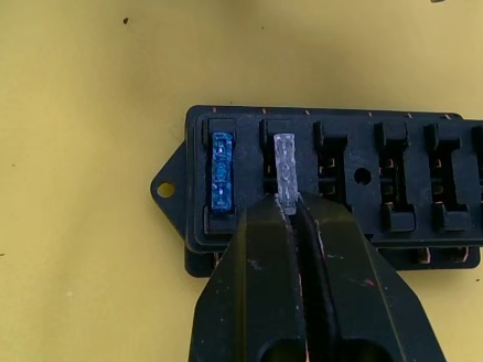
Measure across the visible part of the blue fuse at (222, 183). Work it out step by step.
Actual size ≈ 2.1 cm
Edge pixels: (222, 131), (222, 213)
Size in pixels = 213 − 131 = 82 px
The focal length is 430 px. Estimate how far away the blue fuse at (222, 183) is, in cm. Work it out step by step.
Depth = focal length × actual size / size in pixels = 430 × 2.1 / 82 = 11.0 cm
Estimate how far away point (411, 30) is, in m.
0.16
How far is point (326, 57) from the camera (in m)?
0.15
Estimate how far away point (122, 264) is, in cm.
12.7
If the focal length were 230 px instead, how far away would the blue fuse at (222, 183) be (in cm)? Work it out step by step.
Depth = focal length × actual size / size in pixels = 230 × 2.1 / 82 = 5.9 cm
